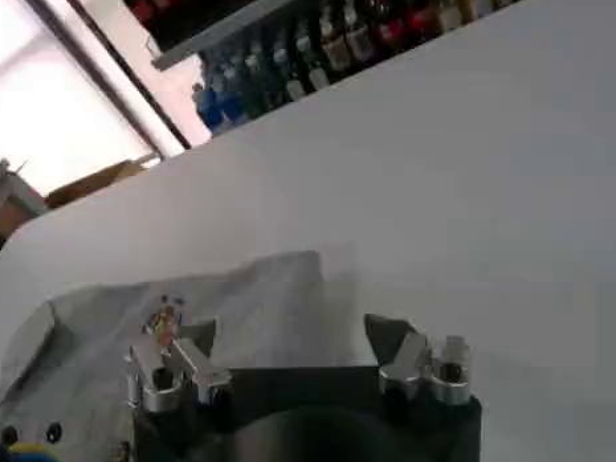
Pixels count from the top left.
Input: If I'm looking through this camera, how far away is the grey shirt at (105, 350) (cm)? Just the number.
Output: 33.7
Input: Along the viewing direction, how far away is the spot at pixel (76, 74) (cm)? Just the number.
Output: 202.9
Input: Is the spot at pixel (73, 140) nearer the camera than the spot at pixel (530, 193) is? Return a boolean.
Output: false
